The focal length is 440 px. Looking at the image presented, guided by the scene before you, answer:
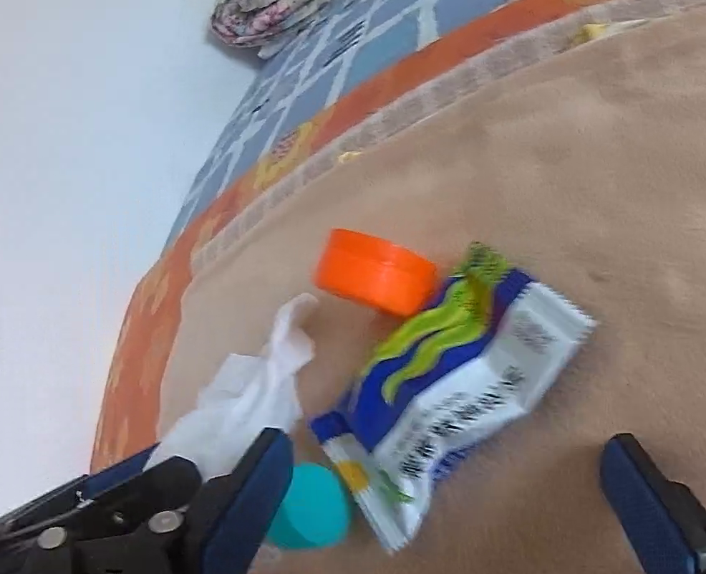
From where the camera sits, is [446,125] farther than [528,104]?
Yes

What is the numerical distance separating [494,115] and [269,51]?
120.6 cm

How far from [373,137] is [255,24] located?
110.1 centimetres

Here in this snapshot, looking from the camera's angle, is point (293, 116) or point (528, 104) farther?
point (293, 116)

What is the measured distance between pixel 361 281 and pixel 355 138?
175mm

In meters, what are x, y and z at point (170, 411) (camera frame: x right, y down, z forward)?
(-0.164, 0.104, 0.353)

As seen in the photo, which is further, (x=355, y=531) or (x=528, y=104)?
(x=528, y=104)

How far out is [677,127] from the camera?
0.123 metres

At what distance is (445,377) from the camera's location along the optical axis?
0.442 ft

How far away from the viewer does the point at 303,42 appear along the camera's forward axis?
96.3 centimetres

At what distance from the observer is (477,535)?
4.65 inches

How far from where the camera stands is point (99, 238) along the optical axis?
84.8 cm

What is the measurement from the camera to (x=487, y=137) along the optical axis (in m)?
0.199

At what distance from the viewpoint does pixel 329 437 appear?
151mm

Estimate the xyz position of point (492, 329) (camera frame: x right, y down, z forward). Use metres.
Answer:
(0.045, 0.014, 0.138)

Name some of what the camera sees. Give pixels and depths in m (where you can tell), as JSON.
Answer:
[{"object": "teal cap", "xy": [310, 505], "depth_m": 0.142}, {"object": "wrapper", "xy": [467, 387], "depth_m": 0.131}, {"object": "bag", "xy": [252, 400]}]

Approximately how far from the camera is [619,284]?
120 mm

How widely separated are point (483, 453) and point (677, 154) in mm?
126
